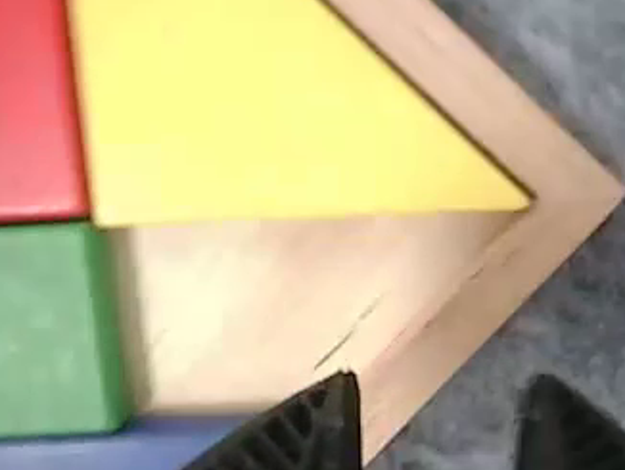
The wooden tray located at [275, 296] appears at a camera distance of 152 mm.
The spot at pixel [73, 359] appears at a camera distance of 151 mm.
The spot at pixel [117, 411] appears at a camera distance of 155 mm.
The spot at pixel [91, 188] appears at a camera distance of 147 mm.
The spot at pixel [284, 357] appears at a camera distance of 154 mm.
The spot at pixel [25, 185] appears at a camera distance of 146 mm.
